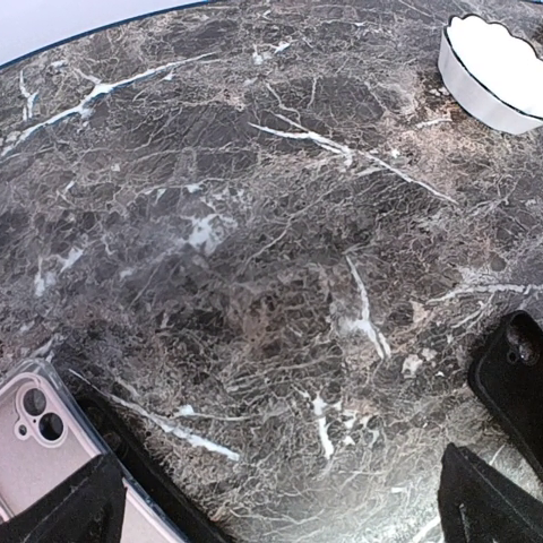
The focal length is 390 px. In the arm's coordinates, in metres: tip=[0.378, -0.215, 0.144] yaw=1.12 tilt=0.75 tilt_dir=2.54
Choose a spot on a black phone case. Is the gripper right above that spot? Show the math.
Black phone case: at (529, 393)
Going straight down, the gripper lands at: (252, 436)
Error right in the image ≈ 0.203 m
Error up in the image ≈ 0.009 m
Image right, in the arm's axes = (cos(yaw), sin(yaw)) = (cos(1.12), sin(1.12)) = (0.436, 0.900)
Image up, in the arm's axes = (-sin(yaw), cos(yaw)) = (-0.900, 0.436)
Move = error right · image right + error up · image up = 0.203 · (0.436, 0.900) + 0.009 · (-0.900, 0.436) = (0.080, 0.187) m
Goal = tip + move = (0.378, -0.215) + (0.080, 0.187) = (0.458, -0.028) m
Distance to move = √(0.080² + 0.187²) = 0.203 m
Lined up (within 0.02 m)? 0.203 ≥ 0.02, so no
